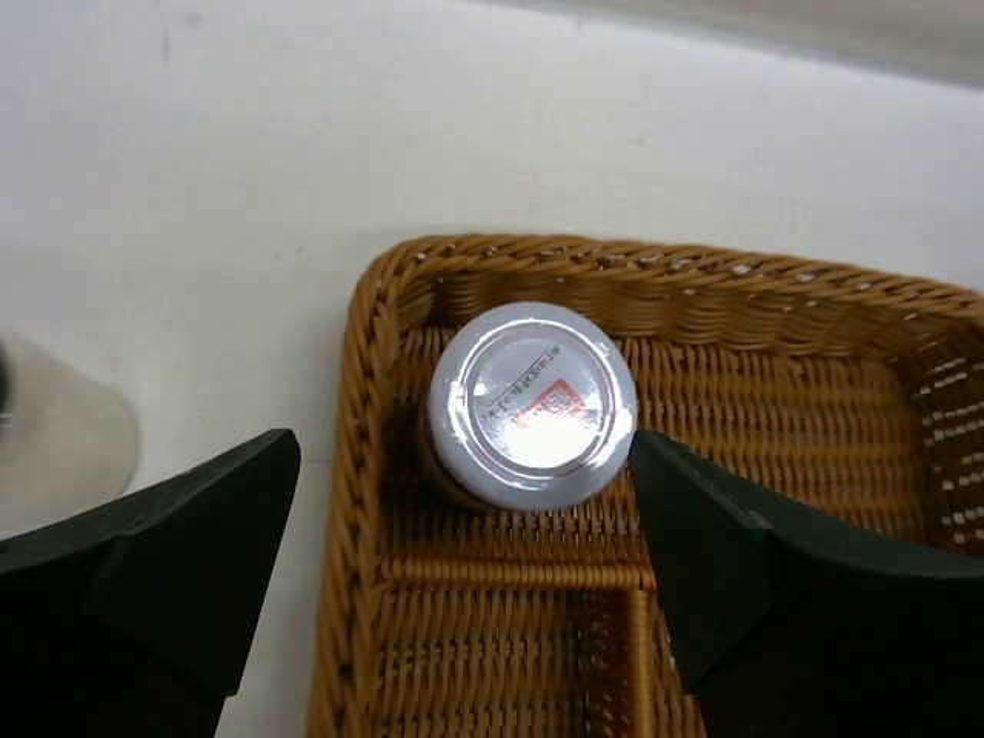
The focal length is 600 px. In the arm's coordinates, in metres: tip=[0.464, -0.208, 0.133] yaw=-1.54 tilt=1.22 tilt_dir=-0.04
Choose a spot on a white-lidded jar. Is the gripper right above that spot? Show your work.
White-lidded jar: pixel (531, 398)
Going straight down, the gripper lands at: (450, 460)
Gap right in the picture ≈ 0.023 m
Gap up in the picture ≈ 0.018 m
Picture right, in the arm's axes = (cos(yaw), sin(yaw)) = (cos(-1.54), sin(-1.54)) = (0.031, -1.000)
Picture up, in the arm's axes = (-sin(yaw), cos(yaw)) = (1.000, 0.031)
Move = gap right · picture right + gap up · picture up = 0.023 · (0.031, -1.000) + 0.018 · (1.000, 0.031) = (0.019, -0.022) m
Target = tip + move = (0.464, -0.208) + (0.019, -0.022) = (0.483, -0.230) m
Distance to move = √(0.019² + (-0.022)²) = 0.029 m
Lined up (within 0.02 m)? 0.029 ≥ 0.02, so no
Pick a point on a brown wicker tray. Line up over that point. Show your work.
Brown wicker tray: pixel (827, 380)
Going straight down, the gripper lands at: (450, 460)
Gap right in the picture ≈ 0.202 m
Gap up in the picture ≈ 0.062 m
Picture right, in the arm's axes = (cos(yaw), sin(yaw)) = (cos(-1.54), sin(-1.54)) = (0.031, -1.000)
Picture up, in the arm's axes = (-sin(yaw), cos(yaw)) = (1.000, 0.031)
Move = gap right · picture right + gap up · picture up = 0.202 · (0.031, -1.000) + 0.062 · (1.000, 0.031) = (0.068, -0.200) m
Target = tip + move = (0.464, -0.208) + (0.068, -0.200) = (0.532, -0.408) m
Distance to move = √(0.068² + (-0.200)²) = 0.211 m
Lined up before the move (within 0.02 m)? 0.211 ≥ 0.02, so no
